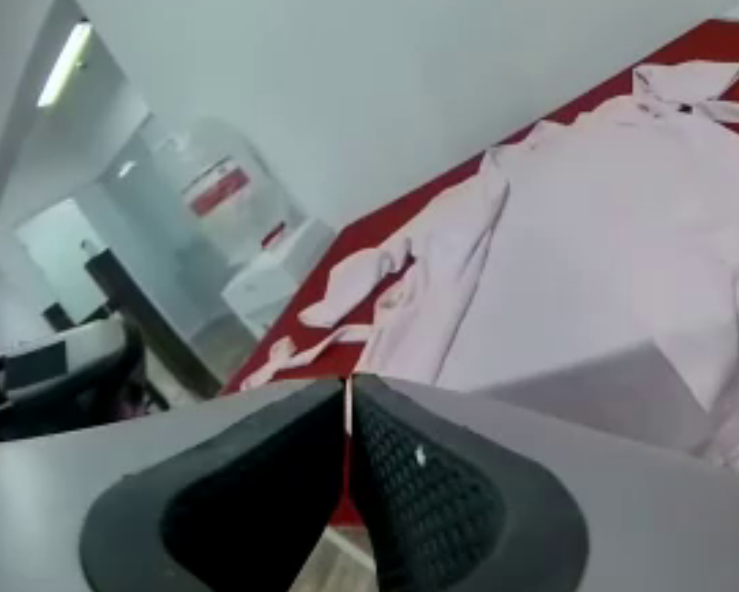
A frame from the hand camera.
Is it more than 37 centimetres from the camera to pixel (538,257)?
Yes.
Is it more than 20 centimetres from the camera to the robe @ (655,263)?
Yes.
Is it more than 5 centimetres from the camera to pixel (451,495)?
Yes.
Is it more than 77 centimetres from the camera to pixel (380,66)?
Yes.
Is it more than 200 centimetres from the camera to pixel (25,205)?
Yes.
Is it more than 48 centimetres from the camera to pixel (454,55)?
Yes.
